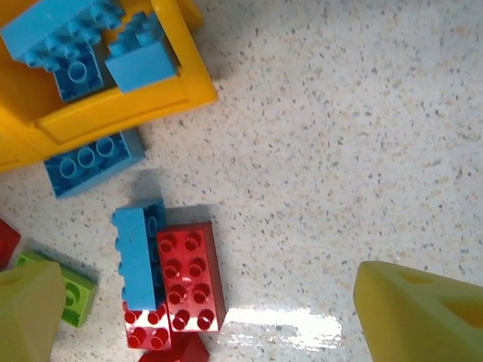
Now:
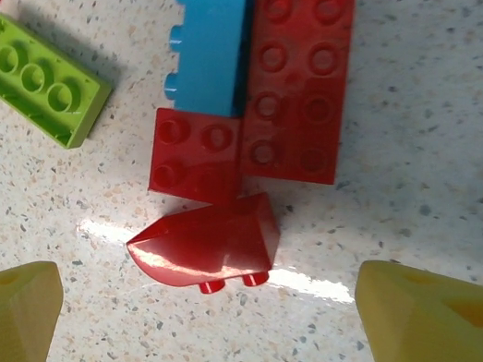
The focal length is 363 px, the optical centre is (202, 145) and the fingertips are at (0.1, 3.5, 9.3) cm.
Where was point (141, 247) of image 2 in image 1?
out of view
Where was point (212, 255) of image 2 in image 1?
out of view
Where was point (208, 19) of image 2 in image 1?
[133, 264]
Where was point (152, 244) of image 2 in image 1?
out of view
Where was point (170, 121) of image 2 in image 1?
[129, 312]
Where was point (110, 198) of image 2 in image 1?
[110, 348]
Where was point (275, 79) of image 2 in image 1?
[175, 281]
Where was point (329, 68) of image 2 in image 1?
[200, 271]
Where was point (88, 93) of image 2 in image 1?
[83, 292]
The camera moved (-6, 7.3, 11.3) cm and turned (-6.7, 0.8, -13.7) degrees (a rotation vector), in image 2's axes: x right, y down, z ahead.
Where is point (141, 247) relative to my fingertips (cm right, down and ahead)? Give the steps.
Match in image 1: out of view, so can't triangulate
Estimated depth: about 12.5 cm
Right of the camera = (x - centre x) * depth / focal length = (141 - 202) * 12.5 / 363 = -2.1 cm
Down from the camera = (y - centre y) * depth / focal length = (247 - 145) * 12.5 / 363 = 3.5 cm
Offset = (right, down, depth) - fingertips = (-2.1, 3.5, 12.5) - (0.1, 3.5, 9.3) = (-2.2, 0.0, 3.2) cm
Between the fingers? no
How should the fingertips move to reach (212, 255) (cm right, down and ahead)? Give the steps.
Match in image 1: out of view, so can't triangulate
Estimated depth: about 11.8 cm
Right of the camera = (x - centre x) * depth / focal length = (212 - 202) * 11.8 / 363 = 0.3 cm
Down from the camera = (y - centre y) * depth / focal length = (255 - 145) * 11.8 / 363 = 3.6 cm
Offset = (right, down, depth) - fingertips = (0.3, 3.6, 11.8) - (0.1, 3.5, 9.3) = (0.2, 0.1, 2.5) cm
Between the fingers? no
